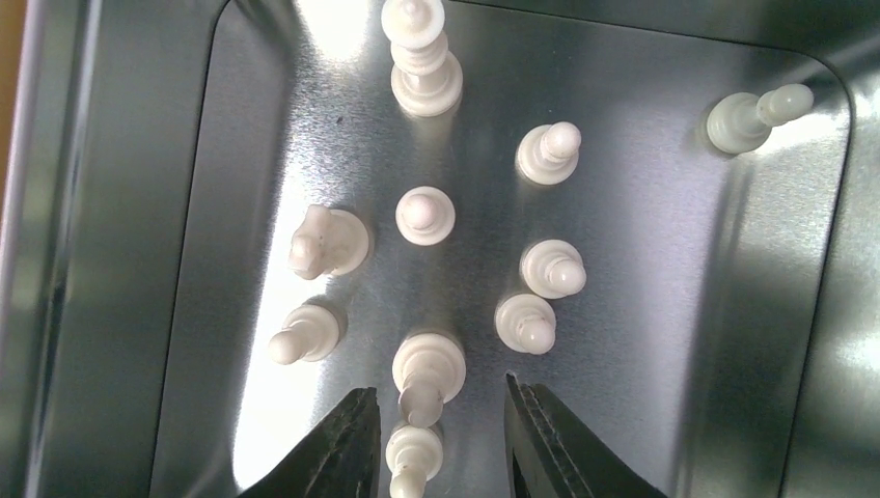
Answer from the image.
From the hand camera, give the cream-white pawn @ (743, 116)'s vertical offset from the gripper centerline. Give it in meters. Just the number. Count down as positive.

-0.055

How far away does the cream-white pawn @ (743, 116) sit from the point where this was shot? Give it in meters. Just the number.

0.111

left or right of the jaws: the cream-white pawn @ (743, 116)

right

